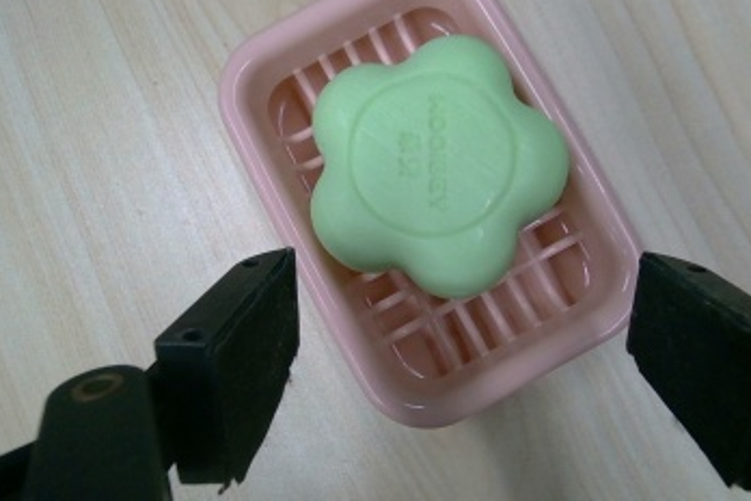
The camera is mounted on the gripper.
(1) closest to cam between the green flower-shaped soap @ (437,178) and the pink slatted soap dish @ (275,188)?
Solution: the green flower-shaped soap
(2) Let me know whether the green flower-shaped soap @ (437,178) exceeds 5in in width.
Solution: no
